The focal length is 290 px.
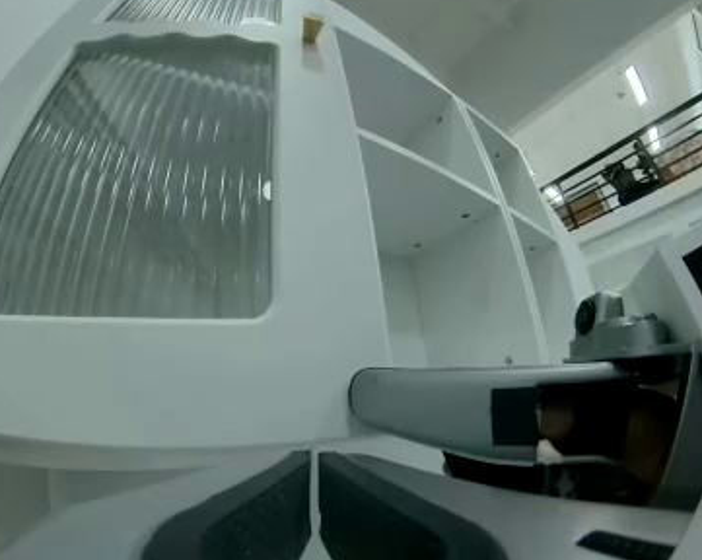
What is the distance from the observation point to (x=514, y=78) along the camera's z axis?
4111 mm

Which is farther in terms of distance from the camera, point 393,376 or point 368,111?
point 368,111

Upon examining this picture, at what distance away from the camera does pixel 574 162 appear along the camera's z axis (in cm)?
430.3

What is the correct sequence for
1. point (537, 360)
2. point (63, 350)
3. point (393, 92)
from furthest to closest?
point (393, 92) > point (537, 360) > point (63, 350)

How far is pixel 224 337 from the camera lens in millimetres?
128

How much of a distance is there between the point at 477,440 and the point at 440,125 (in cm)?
73.8

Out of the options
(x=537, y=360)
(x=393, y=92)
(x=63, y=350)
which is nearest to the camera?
(x=63, y=350)

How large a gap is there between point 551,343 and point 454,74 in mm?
5548

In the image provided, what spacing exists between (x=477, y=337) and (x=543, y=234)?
32.6 centimetres

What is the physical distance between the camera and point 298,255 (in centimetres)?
15.6

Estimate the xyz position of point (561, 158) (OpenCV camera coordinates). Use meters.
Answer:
(3.575, -2.098, 4.400)

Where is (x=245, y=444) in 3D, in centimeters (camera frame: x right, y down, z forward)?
(-4.7, 7.5, 11.7)

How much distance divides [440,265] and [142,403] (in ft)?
1.953

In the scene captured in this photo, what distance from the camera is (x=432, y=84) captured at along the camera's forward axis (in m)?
0.611

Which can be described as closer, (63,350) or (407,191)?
(63,350)

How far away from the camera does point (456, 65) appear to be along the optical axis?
172.79 inches

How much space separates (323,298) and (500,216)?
0.490m

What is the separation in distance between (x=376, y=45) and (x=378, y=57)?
25mm

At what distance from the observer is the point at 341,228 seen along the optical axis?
0.565ft

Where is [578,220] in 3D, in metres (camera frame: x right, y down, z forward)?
(3.470, -0.952, 3.978)

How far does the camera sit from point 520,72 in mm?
4004

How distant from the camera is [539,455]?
82 mm

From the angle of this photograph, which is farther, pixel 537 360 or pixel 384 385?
pixel 537 360
